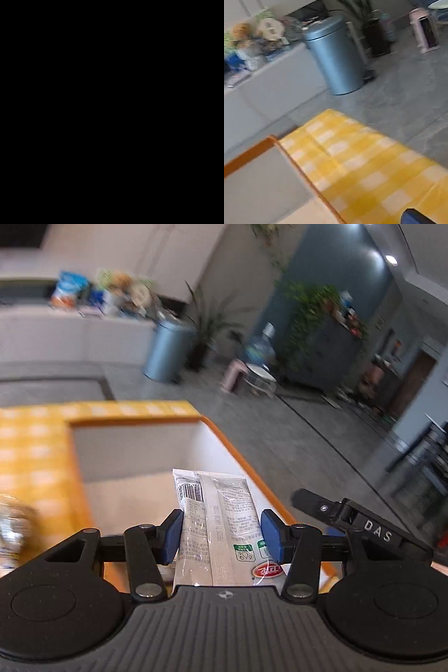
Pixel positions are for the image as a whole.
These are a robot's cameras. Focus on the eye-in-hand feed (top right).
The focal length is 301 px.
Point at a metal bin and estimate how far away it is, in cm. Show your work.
Pixel: (337, 55)
Opposite edges: (318, 65), (356, 46)
Span in pixels = sqrt((356 - 318)^2 + (65 - 46)^2) = 42 px
Actual span: about 22.7 cm
Distance = focal length * actual span / span in pixels = 301 * 22.7 / 42 = 162.7 cm
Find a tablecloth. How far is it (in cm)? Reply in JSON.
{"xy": [397, 185], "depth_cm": 35.3}
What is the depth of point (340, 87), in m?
1.590
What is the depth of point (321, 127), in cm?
55.4
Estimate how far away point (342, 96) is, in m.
1.580
